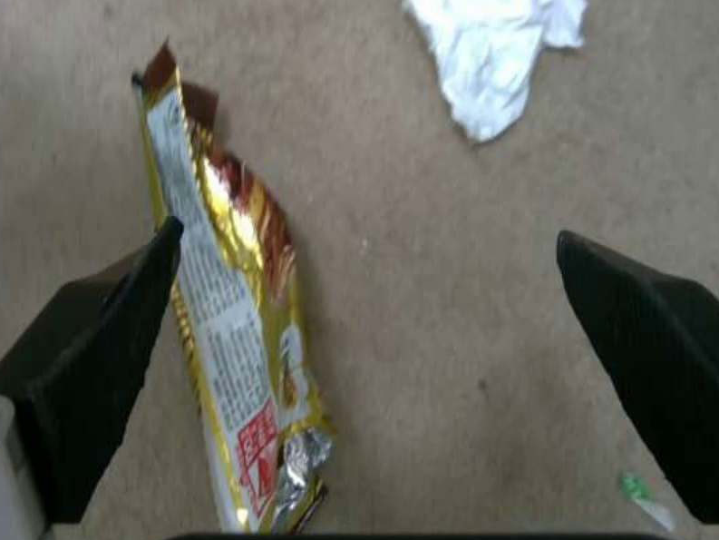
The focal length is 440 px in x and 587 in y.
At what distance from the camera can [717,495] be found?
0.08 meters

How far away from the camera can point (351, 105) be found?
8.79 inches

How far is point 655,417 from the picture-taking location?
9.2 cm

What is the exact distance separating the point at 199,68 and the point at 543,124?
6.98 inches

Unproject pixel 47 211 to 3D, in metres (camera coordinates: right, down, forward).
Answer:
(-0.157, -0.022, 0.212)

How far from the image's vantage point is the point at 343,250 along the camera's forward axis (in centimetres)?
20.8

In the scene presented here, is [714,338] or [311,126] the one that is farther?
[311,126]

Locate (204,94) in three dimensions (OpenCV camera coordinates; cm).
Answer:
(-8.0, -6.8, 22.2)

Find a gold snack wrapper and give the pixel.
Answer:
[237,326]

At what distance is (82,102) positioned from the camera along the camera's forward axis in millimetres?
224

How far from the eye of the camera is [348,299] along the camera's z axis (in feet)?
0.67

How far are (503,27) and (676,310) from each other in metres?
0.17

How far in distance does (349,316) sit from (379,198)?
4.5cm

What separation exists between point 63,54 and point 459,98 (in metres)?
0.21

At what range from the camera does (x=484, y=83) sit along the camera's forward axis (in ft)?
0.71

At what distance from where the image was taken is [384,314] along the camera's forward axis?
0.20 m
